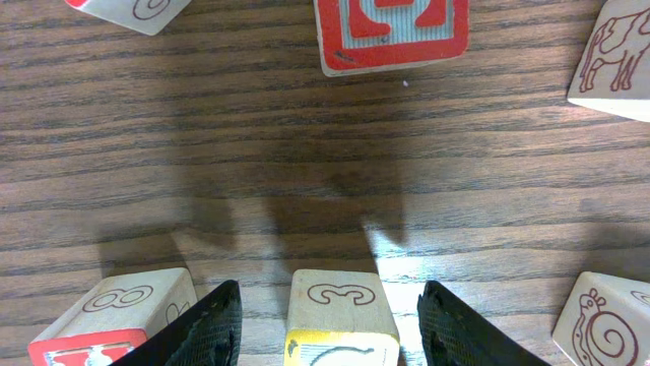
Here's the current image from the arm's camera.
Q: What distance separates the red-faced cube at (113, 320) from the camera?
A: It's 8.5 centimetres away.
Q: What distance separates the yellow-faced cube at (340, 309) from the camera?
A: The camera is 9.1 centimetres from the yellow-faced cube at (340, 309).
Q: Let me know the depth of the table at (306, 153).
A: 10.2 centimetres, roughly.
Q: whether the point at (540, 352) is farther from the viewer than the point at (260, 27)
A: yep
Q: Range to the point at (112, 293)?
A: I'd estimate 9.9 centimetres.
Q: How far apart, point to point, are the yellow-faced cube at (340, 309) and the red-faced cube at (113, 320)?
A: About 6.0 centimetres apart.
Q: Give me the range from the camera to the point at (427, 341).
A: 8.5 centimetres.
